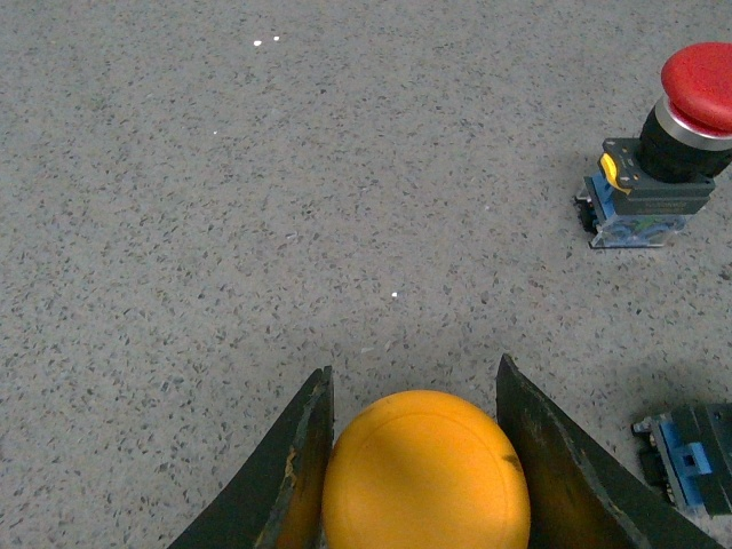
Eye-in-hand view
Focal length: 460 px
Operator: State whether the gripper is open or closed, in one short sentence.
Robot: The gripper is open, with its fingers apart on either side of a round orange object.
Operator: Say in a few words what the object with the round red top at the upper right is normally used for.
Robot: Pressing to trigger something
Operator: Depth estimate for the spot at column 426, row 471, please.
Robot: around 78 millimetres
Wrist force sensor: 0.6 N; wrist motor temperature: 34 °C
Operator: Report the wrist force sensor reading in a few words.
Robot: 0.6 N
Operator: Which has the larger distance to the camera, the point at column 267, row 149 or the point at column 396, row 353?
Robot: the point at column 267, row 149
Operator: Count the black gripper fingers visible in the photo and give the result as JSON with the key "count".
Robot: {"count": 2}
